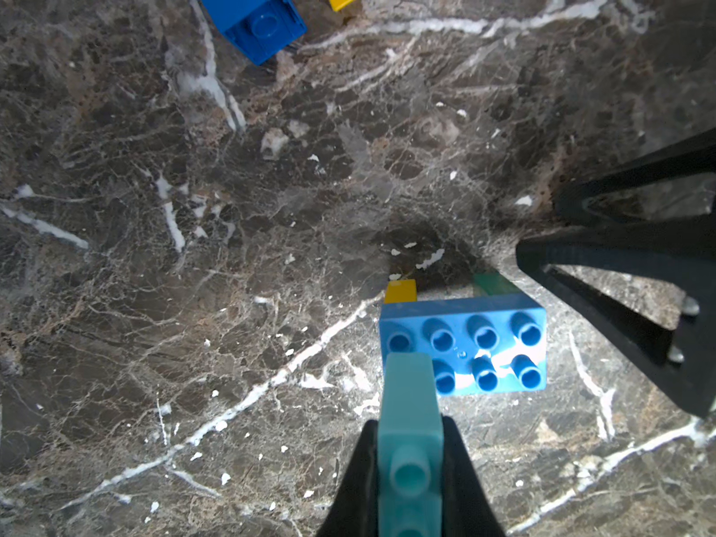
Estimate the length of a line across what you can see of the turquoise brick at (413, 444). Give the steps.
Real span: about 1.5 cm
Opposite edges: (377, 444), (443, 444)
Apparent span = 443 - 377 = 66 px
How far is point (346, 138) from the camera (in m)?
0.160
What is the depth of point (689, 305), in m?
0.088
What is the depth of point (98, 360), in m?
0.184
